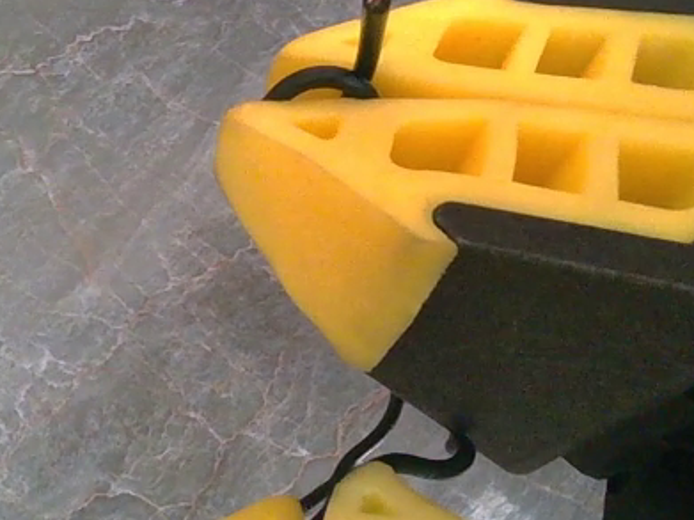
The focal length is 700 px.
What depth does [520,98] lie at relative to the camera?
8.8 centimetres

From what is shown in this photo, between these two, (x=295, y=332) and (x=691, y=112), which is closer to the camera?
(x=691, y=112)

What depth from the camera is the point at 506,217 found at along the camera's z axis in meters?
0.07

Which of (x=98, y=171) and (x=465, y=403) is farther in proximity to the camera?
(x=98, y=171)

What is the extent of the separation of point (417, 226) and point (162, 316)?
0.12 m

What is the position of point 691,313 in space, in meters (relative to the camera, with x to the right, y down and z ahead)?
(0.033, 0.005, 0.070)

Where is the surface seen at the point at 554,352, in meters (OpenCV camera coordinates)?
(0.023, 0.010, 0.081)

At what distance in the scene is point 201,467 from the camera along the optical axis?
181 mm

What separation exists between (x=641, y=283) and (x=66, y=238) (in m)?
0.15

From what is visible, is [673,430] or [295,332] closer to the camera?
[673,430]

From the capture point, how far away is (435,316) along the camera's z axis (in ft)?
0.27

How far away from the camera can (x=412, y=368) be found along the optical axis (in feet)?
0.31

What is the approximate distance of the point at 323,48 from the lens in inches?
3.79

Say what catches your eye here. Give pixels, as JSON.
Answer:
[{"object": "thin black cable", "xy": [348, 462]}]

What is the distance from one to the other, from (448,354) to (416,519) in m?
0.02

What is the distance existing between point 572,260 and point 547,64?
39 millimetres

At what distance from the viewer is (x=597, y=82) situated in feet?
0.29

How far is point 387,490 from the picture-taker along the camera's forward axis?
0.08 metres
